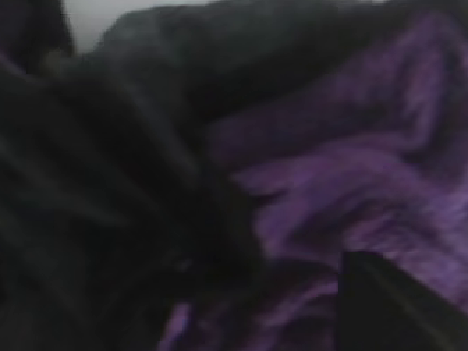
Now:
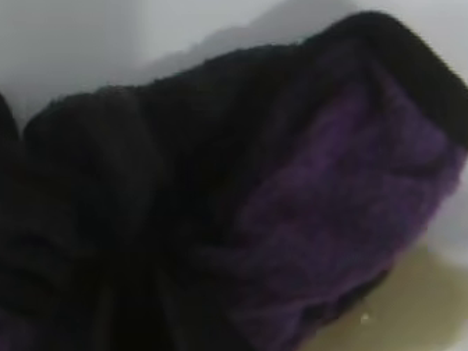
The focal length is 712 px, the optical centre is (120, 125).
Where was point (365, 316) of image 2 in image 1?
out of view
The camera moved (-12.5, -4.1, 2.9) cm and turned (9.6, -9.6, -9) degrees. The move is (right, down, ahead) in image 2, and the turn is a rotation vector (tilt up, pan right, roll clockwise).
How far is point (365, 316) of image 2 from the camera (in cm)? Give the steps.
Match in image 1: out of view, so can't triangulate
Depth by eye ~ 14.5 cm
